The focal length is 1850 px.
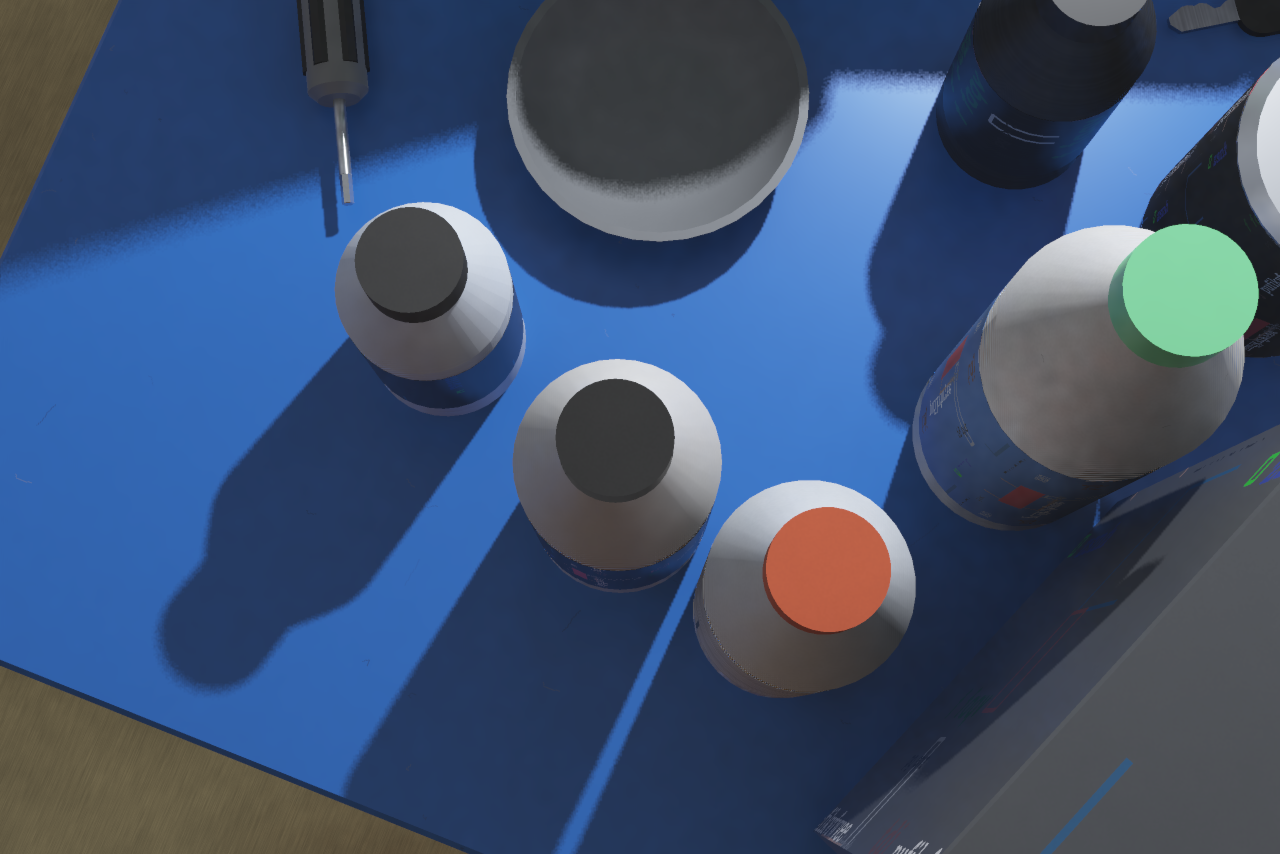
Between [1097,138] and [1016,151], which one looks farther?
[1097,138]

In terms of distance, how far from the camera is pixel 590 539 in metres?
0.495

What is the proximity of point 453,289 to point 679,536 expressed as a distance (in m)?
0.092

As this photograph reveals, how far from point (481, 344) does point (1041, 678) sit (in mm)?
189

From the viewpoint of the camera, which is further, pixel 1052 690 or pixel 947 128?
pixel 947 128

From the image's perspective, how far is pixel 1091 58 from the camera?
52.7 centimetres

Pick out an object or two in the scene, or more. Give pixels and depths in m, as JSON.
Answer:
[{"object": "bottle", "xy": [618, 473], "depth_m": 0.464}]

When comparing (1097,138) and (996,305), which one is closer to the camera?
(996,305)

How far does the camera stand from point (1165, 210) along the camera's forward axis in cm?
58.6

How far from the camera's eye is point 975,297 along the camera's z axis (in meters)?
0.617

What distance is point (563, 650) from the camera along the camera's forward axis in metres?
0.598

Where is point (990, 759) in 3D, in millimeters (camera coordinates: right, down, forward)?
(79, 75, 418)

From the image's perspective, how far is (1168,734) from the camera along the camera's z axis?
15.00 inches

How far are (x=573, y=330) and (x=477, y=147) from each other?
0.233ft

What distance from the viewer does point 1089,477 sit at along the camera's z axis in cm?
48.0

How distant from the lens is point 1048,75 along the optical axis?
534 millimetres

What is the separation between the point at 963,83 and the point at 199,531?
28.4 cm

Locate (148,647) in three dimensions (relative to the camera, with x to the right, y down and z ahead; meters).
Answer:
(-0.159, 0.071, 0.598)
